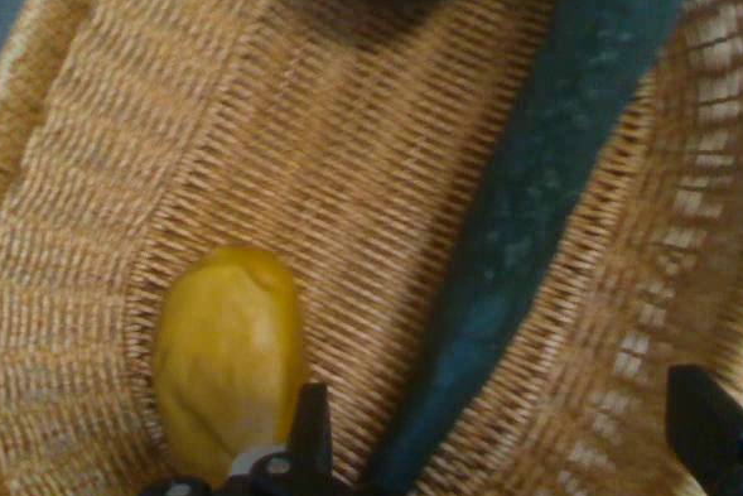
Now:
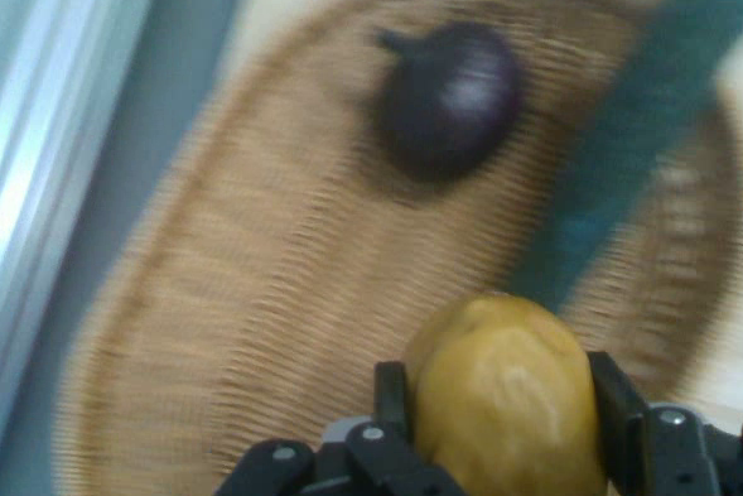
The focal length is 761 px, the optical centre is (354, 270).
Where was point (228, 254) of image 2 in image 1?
[130, 115]
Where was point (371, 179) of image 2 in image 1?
[312, 13]
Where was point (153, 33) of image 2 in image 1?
out of view
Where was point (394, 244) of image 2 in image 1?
[347, 93]
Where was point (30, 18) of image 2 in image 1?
out of view
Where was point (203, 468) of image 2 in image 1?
[123, 399]
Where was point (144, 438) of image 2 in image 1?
[34, 362]
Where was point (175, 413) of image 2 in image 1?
[75, 328]
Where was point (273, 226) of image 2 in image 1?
[187, 78]
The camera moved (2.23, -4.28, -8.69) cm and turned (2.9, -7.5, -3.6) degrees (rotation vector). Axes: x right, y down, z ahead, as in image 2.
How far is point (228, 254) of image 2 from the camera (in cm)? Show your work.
In image 1: (130, 115)
Lens distortion: small
Corrected for the turn = (130, 115) rotated by (-2.9, 7.5, 3.6) degrees = (245, 148)
Parallax in y = 148 - 254 = -106 px
Pixels from centre = 148 - 270 = -122 px
Depth = (focal length * move down - pixels from centre * move ahead) / parallax = (761 * (-4.28) - (-122) * (-8.69)) / (-106) = (-3257.08 - 1060.18) / (-106) = -4317.26 / (-106) = 40.7 cm
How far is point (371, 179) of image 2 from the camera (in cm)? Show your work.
In image 1: (312, 13)
Lens distortion: small
Corrected for the turn = (312, 13) rotated by (-2.9, 7.5, 3.6) degrees = (426, 56)
Parallax in y = 56 - 179 = -123 px
Pixels from centre = 56 - 270 = -214 px
Depth = (focal length * move down - pixels from centre * move ahead) / parallax = (761 * (-4.28) - (-214) * (-8.69)) / (-123) = (-3257.08 - 1859.66) / (-123) = -5116.74 / (-123) = 41.6 cm
